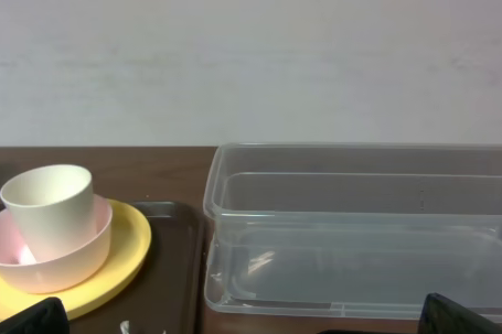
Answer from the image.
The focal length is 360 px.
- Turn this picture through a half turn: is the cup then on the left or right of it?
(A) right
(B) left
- (A)
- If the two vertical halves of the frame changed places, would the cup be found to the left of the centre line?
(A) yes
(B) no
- (B)
